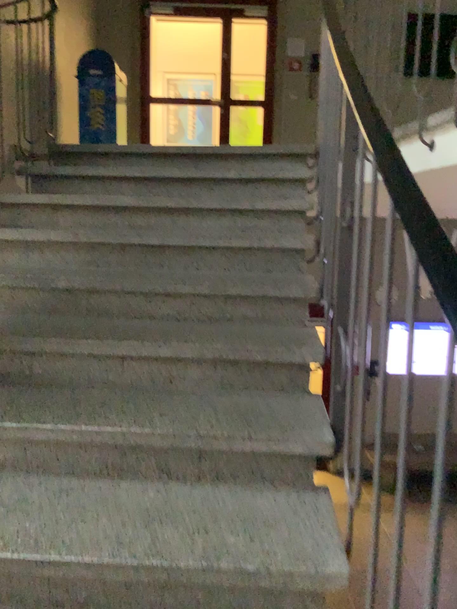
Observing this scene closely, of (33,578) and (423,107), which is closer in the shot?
(33,578)

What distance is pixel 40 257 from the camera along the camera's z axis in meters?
2.26

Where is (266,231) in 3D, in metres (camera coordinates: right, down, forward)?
(0.18, -0.31, 2.36)

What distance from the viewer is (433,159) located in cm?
207

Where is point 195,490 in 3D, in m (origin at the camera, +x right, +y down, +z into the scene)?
(-0.09, 0.52, 1.35)

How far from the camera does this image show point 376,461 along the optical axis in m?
0.97

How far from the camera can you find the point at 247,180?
8.68 feet

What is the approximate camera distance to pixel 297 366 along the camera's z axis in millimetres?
1598

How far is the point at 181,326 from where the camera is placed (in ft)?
6.01

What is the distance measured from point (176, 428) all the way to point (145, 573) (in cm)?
38

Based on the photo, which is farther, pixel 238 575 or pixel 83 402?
pixel 83 402

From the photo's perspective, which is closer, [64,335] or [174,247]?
[64,335]

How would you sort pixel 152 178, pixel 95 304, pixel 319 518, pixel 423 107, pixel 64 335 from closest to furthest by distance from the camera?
pixel 319 518 < pixel 64 335 < pixel 95 304 < pixel 423 107 < pixel 152 178

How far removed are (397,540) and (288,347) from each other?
2.65ft

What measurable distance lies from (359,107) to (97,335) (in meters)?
1.15

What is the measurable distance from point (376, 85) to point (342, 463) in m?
2.00

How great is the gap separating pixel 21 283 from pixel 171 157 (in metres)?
1.12

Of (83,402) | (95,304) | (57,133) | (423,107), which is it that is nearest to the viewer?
(83,402)

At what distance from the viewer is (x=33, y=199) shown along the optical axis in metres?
2.66

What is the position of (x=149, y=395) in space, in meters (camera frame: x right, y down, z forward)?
(-0.25, 0.31, 1.61)

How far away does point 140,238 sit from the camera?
91.4 inches

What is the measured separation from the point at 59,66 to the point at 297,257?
93.5 inches

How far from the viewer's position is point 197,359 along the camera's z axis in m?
1.62
